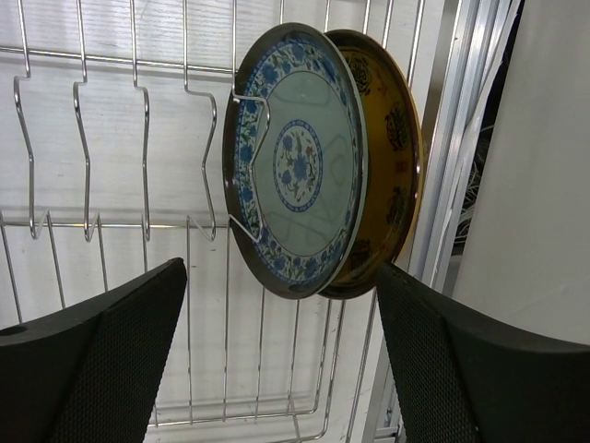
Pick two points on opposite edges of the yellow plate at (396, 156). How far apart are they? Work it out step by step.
Physical size ≈ 11.7 cm
Edge pixels: (371, 287), (376, 42)
Apparent size = sqrt((376 - 371)^2 + (287 - 42)^2) = 245 px
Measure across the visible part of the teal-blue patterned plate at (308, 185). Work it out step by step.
Physical size ≈ 14.2 cm
Edge pixels: (295, 23), (295, 298)
Apparent size = 298 - 23 = 275 px
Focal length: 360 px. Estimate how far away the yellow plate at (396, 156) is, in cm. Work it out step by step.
Distance = focal length * physical size / apparent size = 360 * 11.7 / 245 = 17.2 cm
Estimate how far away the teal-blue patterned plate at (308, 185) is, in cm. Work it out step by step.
Distance = focal length * physical size / apparent size = 360 * 14.2 / 275 = 18.6 cm
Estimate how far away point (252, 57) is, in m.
0.217
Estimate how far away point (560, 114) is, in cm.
29.1
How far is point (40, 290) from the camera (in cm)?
28.7
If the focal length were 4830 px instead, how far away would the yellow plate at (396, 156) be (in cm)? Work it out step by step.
Distance = focal length * physical size / apparent size = 4830 * 11.7 / 245 = 230.7 cm
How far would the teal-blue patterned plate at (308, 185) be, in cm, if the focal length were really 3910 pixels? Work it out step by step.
Distance = focal length * physical size / apparent size = 3910 * 14.2 / 275 = 201.9 cm
